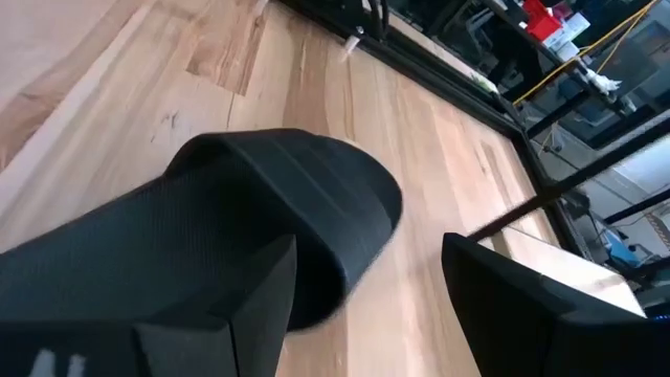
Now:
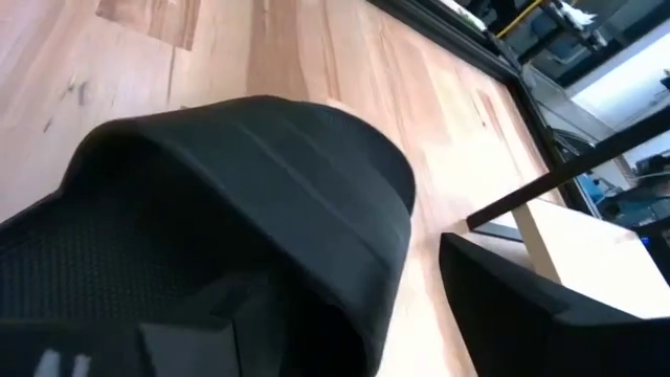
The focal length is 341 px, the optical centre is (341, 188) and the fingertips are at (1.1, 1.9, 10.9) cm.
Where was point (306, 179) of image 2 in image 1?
[315, 181]
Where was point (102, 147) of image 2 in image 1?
[195, 149]
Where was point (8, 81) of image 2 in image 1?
[133, 108]
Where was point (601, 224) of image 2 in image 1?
[584, 263]
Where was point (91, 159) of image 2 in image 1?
[186, 157]
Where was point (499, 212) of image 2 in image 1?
[483, 236]
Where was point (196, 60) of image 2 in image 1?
[247, 103]
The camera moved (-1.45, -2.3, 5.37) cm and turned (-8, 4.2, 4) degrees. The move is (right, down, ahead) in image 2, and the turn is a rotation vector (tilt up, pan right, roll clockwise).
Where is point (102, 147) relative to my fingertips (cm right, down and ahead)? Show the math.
Match in image 1: (195, 149)
Lens distortion: small
With the camera's turn undone = (195, 149) rotated by (8, -4.2, -4) degrees = (156, 109)
Shift in x = 156 - 102 = 54 px
Pixels from centre = 156 - 341 = -185 px
Depth = (focal length * move right - pixels from centre * move ahead) / shift = (341 * (-1.45) - (-185) * 5.37) / 54 = (-494.45 - (-993.45)) / 54 = 499 / 54 = 9.2 cm
Right of the camera = (x - centre x) * depth / focal length = (102 - 341) * 9.2 / 341 = -6.4 cm
Down from the camera = (y - centre y) * depth / focal length = (147 - 188) * 9.2 / 341 = -1.1 cm
Offset = (right, down, depth) - fingertips = (-6.4, -1.1, 9.2) - (1.1, 1.9, 10.9) = (-7.5, -3.0, -1.7) cm
Would the fingertips close on that exact spot? no
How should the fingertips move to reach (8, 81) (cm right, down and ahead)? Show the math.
Match in image 1: (133, 108)
Lens distortion: small
With the camera's turn undone = (133, 108) rotated by (8, -4.2, -4) degrees = (80, 67)
Shift in x = 80 - 8 = 72 px
Pixels from centre = 80 - 341 = -261 px
Depth = (focal length * move right - pixels from centre * move ahead) / shift = (341 * (-1.45) - (-261) * 5.37) / 72 = (-494.45 - (-1401.57)) / 72 = 907.12 / 72 = 12.6 cm
Right of the camera ≈ -12.5 cm
Down from the camera ≈ -4.0 cm
Offset = (right, down, depth) - fingertips = (-12.5, -4.0, 12.6) - (1.1, 1.9, 10.9) = (-13.6, -5.9, 1.7) cm
Would the fingertips close on that exact spot? no
